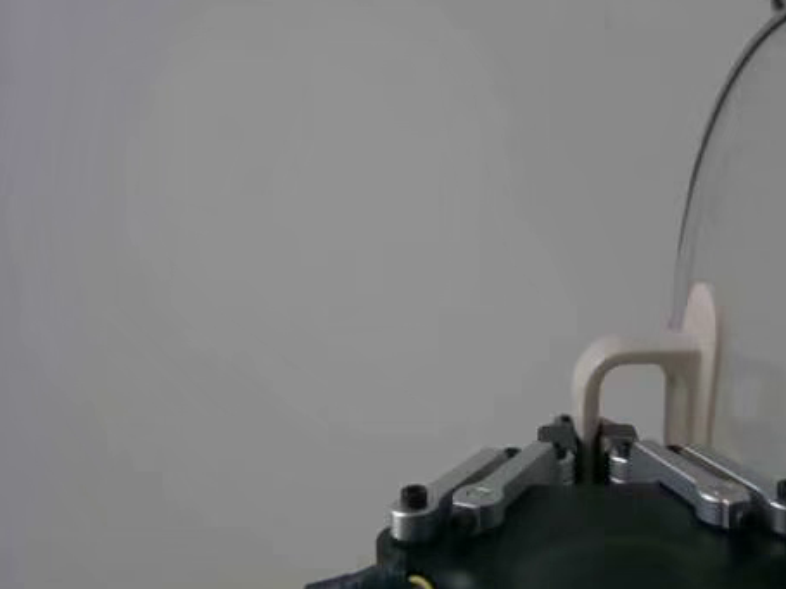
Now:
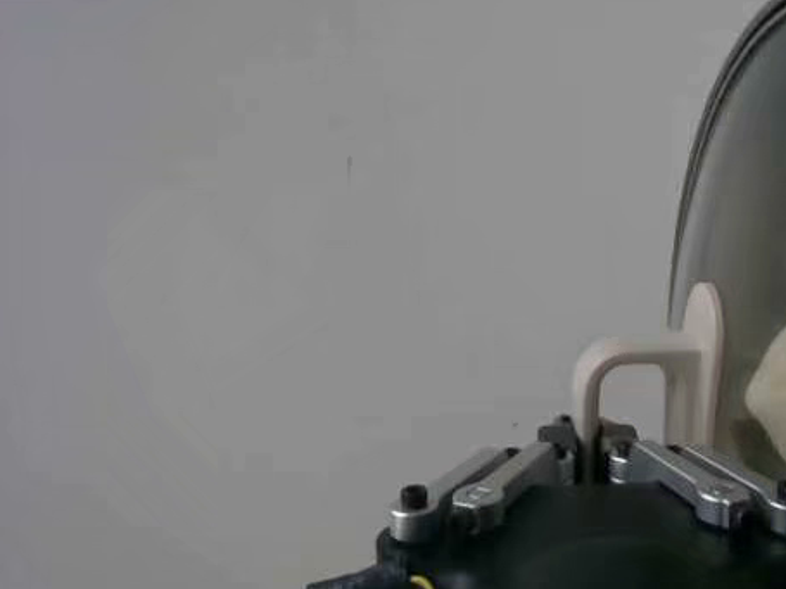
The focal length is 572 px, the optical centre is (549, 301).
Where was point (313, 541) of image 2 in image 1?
[437, 158]
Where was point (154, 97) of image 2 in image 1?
out of view
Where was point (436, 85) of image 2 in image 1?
out of view
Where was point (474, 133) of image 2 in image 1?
out of view
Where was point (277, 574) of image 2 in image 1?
[410, 191]
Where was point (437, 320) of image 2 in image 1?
out of view
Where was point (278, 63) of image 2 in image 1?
out of view
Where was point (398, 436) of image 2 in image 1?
[499, 47]
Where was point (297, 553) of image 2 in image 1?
[425, 170]
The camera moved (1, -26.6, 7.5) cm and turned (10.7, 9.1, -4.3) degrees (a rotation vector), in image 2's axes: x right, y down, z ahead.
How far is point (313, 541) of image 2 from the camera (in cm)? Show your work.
Match in image 1: (437, 158)
Lens distortion: small
With the camera's turn undone = (437, 158) rotated by (-10.7, -9.1, 4.3) degrees = (351, 253)
Shift in y = 253 − 541 = -288 px
Pixels from centre = 253 − 301 = -48 px
Depth = (focal length × move down − pixels from centre × move ahead) / shift = (572 × (-26.6) − (-48) × 7.5) / (-288) = (-15215.2 − (-360)) / (-288) = -14855.2 / (-288) = 51.6 cm
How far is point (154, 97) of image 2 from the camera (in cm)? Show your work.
Match in image 1: out of view, so can't triangulate
Depth by eye ≈ 46.9 cm
